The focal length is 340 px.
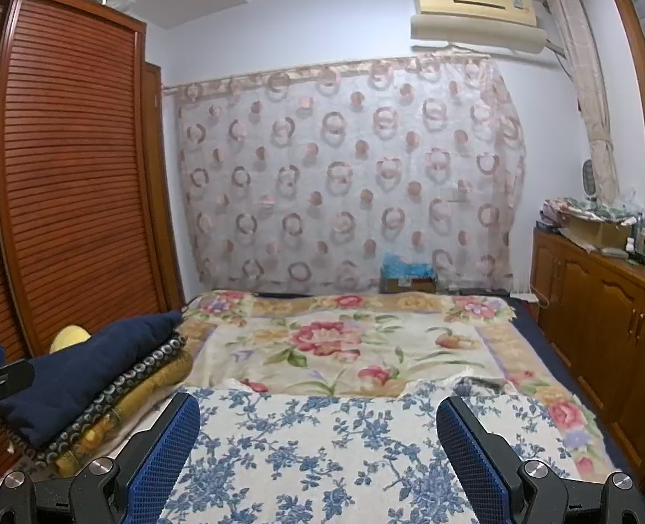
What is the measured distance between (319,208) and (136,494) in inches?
83.01

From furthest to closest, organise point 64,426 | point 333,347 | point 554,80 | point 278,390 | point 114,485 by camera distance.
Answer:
point 554,80 > point 333,347 > point 278,390 > point 64,426 > point 114,485

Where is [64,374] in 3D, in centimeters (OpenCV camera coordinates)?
(-31.5, 12.5, 30.6)

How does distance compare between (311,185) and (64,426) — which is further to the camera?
(311,185)

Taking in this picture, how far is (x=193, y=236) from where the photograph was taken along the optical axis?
2.29 meters

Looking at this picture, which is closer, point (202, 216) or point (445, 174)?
point (445, 174)

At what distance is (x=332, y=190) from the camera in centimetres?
209.0

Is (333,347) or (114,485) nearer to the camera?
(114,485)

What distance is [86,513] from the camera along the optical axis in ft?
0.14

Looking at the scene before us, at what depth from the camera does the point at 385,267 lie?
6.891 feet

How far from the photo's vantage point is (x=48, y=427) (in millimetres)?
240

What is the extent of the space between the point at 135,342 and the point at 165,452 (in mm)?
389

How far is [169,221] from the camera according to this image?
7.254 ft

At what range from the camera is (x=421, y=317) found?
1292mm

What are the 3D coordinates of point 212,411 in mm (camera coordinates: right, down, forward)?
(-147, 194, 402)

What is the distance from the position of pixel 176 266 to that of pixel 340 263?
1.19m

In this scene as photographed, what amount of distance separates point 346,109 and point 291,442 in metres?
1.99

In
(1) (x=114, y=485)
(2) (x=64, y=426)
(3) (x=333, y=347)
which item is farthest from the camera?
(3) (x=333, y=347)

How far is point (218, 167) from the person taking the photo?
7.040 feet

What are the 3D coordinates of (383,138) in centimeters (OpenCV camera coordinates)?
(36.9, -76.2, 196.7)

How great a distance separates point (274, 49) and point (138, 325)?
2125 millimetres

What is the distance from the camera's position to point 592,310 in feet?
4.02

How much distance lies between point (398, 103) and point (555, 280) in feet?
4.62
